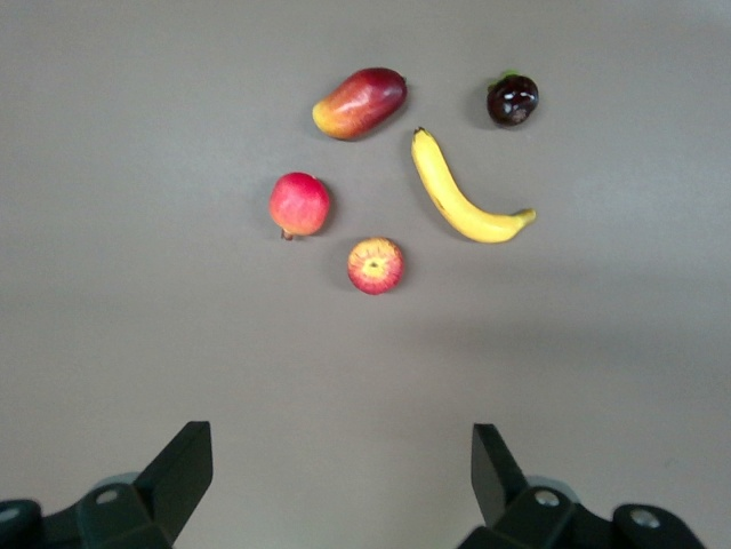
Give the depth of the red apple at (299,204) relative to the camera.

Close to 54.2 cm.

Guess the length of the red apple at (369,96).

Somewhere around 11.7 cm.

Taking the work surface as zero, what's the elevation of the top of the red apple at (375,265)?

Its top is 6.8 cm up.

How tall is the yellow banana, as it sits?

Its top is 3.8 cm up.

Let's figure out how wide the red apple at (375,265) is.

Around 7.0 cm, I'd say.

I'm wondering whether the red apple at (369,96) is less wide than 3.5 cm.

No

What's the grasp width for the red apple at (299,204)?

Around 7.6 cm, I'd say.

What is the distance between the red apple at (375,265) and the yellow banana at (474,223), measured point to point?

Just about 13.9 cm.

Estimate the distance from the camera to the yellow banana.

It's roughly 56.5 cm from the lens.

